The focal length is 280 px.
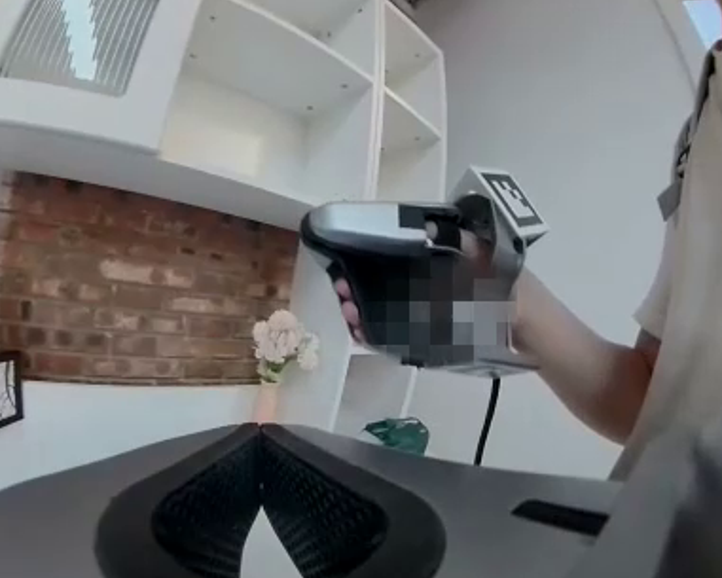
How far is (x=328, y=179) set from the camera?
0.654 metres

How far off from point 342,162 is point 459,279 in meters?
0.524

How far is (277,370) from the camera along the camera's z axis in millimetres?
608

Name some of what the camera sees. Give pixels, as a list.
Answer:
- cabinet door (95, 18)

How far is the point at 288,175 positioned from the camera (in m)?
0.709

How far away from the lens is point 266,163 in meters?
0.655

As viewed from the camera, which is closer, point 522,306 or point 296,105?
point 522,306

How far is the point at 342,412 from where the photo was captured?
90.3cm

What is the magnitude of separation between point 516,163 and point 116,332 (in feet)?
4.433

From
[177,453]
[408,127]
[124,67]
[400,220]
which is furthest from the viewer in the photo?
[408,127]

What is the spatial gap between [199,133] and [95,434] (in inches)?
28.97

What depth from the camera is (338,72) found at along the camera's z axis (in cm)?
54.0

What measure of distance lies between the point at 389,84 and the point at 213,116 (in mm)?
668

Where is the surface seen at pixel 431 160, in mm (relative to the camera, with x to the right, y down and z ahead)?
(215, -365, 816)

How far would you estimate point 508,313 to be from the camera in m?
0.193

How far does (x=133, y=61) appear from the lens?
22.4 centimetres

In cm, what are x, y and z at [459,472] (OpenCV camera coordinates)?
(3.1, 5.2, 7.8)
